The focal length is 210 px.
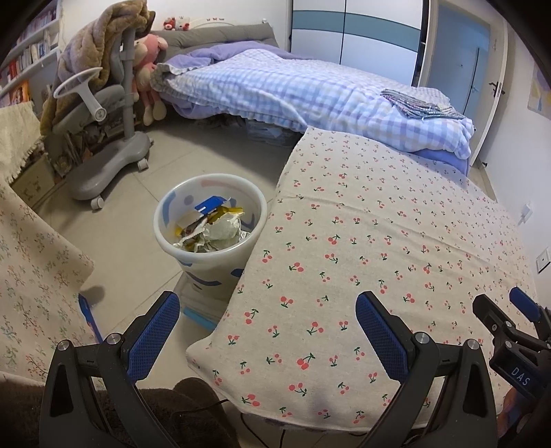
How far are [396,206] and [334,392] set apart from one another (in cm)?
30.1

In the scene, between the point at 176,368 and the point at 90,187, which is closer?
the point at 176,368

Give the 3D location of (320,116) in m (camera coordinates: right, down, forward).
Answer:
(0.158, -0.363, 0.578)

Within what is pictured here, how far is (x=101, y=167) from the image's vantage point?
2.581 feet

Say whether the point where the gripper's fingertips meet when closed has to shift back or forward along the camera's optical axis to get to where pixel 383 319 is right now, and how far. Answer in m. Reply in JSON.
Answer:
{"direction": "back", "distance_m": 0.052}

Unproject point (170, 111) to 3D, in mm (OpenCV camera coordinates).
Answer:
(-788, -965, 1354)

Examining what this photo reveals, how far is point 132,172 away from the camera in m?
0.91

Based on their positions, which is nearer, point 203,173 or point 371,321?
point 371,321

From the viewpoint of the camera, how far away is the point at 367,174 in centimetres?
37.2

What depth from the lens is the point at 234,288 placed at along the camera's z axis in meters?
0.37

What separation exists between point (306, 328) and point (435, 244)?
0.834 feet

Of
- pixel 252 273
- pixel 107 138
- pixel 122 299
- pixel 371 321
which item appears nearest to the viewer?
pixel 371 321

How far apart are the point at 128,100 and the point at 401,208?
1320 mm

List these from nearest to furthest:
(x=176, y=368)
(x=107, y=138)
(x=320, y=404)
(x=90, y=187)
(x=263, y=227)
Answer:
(x=320, y=404) < (x=263, y=227) < (x=176, y=368) < (x=90, y=187) < (x=107, y=138)

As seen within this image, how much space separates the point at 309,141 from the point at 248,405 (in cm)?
50.6

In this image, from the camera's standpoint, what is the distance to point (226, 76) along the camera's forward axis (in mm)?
745

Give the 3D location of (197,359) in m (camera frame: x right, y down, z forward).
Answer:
(-0.076, 0.132, 0.184)

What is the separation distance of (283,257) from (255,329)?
0.10 meters

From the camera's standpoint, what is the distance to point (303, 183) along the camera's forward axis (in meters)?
0.35

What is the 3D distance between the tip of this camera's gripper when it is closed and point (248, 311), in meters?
0.10

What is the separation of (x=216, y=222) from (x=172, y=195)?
0.397 feet

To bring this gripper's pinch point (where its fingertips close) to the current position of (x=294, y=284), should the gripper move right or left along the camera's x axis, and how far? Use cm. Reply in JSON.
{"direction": "right", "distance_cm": 2.8}

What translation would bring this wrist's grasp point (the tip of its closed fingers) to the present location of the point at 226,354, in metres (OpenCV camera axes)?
(-0.042, 0.086, 0.051)

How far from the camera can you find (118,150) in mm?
882

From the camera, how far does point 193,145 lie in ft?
3.48

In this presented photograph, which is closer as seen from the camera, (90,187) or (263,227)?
(263,227)

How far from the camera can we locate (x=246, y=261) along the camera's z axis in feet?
0.99
